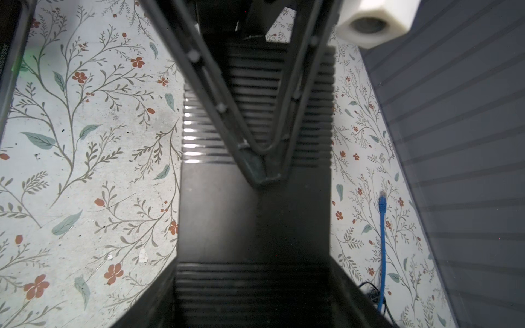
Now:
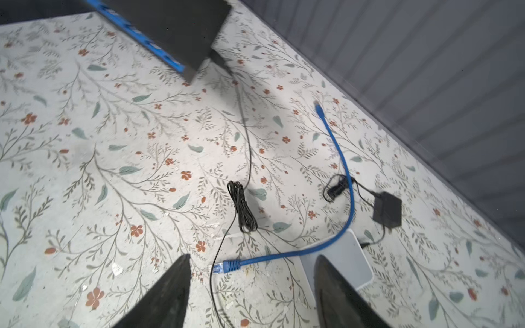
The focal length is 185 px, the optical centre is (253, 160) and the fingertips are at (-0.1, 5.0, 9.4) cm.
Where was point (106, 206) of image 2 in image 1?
[161, 187]
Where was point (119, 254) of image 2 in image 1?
[151, 242]
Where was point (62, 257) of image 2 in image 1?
[106, 215]
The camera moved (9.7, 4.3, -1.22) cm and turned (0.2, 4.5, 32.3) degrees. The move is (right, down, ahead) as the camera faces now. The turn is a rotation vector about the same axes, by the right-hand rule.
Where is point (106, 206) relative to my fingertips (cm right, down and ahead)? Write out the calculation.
Match in image 1: (161, 187)
Lens distortion: small
Corrected for the turn = (161, 187) rotated by (-0.2, -4.5, -32.3) degrees = (173, 240)
Disparity in x = 173 - 106 = 67 px
Pixels from centre = 173 - 253 = -80 px
Depth = (focal length * move right - pixels from centre * move ahead) / disparity = (185 * 9.7 - (-80) * (-1.22)) / 67 = (1794.5 - 97.6) / 67 = 1696.9 / 67 = 25.3 cm
Right of the camera ~ -20.1 cm
Down from the camera ~ 5.9 cm
From the fingertips = (right, down, depth) - fingertips = (-20.1, 5.9, 25.3) - (-0.1, 5.0, 9.4) = (-20.0, 0.9, 15.9) cm
Would the fingertips close on that exact spot? no
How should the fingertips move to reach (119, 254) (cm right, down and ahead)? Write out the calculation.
Match in image 1: (151, 242)
Lens distortion: small
Corrected for the turn = (151, 242) rotated by (-0.2, -4.5, -32.3) degrees = (195, 293)
Disparity in x = 195 - 119 = 76 px
Pixels from centre = 195 - 253 = -58 px
Depth = (focal length * move right - pixels from centre * move ahead) / disparity = (185 * 9.7 - (-58) * (-1.22)) / 76 = (1794.5 - 70.76) / 76 = 1723.74 / 76 = 22.7 cm
Right of the camera ~ -16.4 cm
Down from the camera ~ 10.9 cm
From the fingertips = (right, down, depth) - fingertips = (-16.4, 10.9, 22.7) - (-0.1, 5.0, 9.4) = (-16.3, 5.9, 13.3) cm
Would the fingertips close on that exact spot? no
